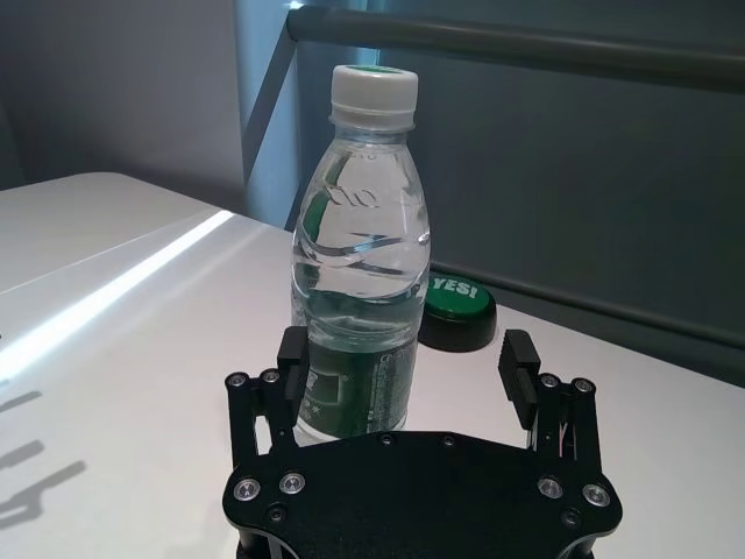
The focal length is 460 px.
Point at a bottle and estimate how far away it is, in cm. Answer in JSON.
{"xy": [361, 247], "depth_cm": 17.3}
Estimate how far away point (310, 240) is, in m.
0.181
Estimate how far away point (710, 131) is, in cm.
75.7
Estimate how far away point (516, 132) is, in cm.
86.9
